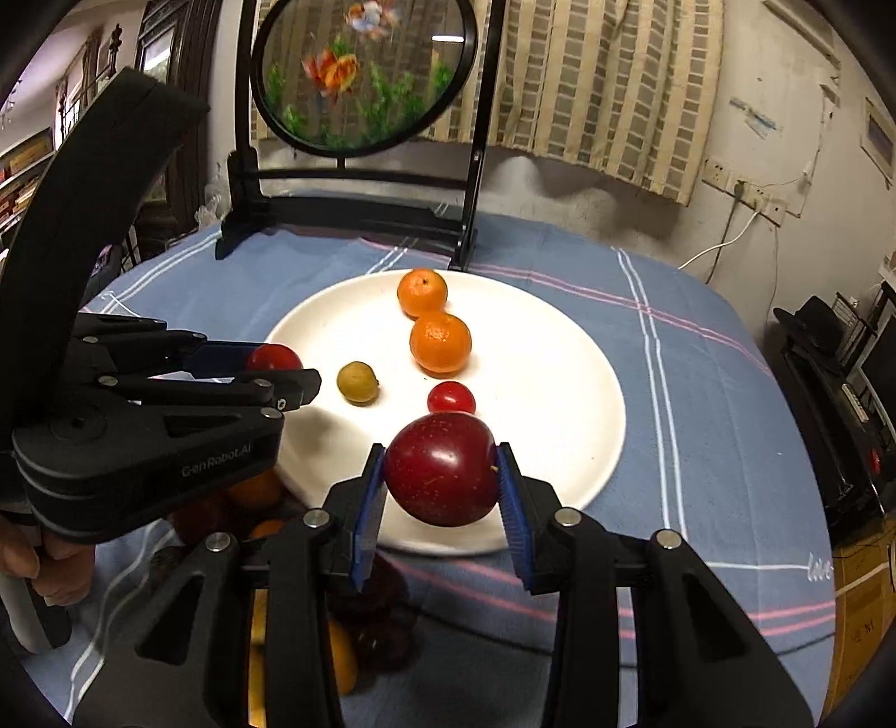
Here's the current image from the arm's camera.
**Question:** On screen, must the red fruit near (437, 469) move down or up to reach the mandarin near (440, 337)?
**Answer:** Up

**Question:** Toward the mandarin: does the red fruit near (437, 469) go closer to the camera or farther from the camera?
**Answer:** Farther

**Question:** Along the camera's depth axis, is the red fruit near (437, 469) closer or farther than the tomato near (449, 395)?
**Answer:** Closer

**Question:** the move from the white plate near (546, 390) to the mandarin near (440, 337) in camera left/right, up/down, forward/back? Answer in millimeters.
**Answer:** Left 79 mm / up 38 mm / back 14 mm

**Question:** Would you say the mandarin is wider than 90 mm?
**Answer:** No

